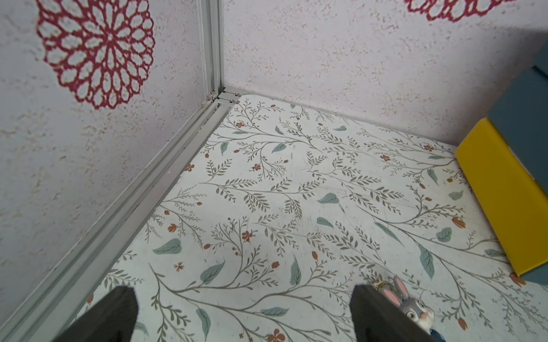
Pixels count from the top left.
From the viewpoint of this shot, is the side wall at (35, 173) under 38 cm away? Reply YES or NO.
YES
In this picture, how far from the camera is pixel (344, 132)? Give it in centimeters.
approx. 46 cm
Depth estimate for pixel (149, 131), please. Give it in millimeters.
approx. 385 mm
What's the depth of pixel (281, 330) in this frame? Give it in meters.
approx. 0.24 m
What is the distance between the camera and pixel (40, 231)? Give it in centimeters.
approx. 26 cm
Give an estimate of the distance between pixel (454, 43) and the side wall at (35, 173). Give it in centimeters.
approx. 60 cm
